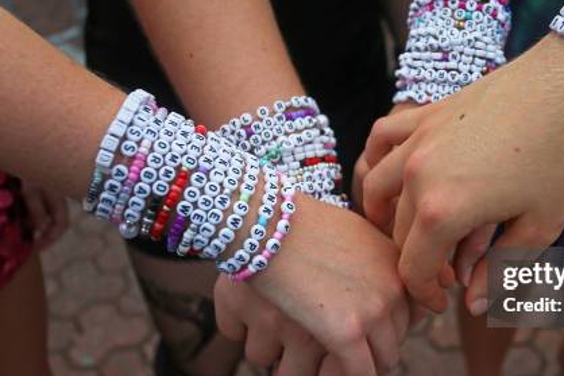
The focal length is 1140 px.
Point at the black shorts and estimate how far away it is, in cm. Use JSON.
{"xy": [308, 34], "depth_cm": 126.7}
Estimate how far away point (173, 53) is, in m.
1.10
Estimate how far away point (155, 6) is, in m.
1.09
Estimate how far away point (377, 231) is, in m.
1.08
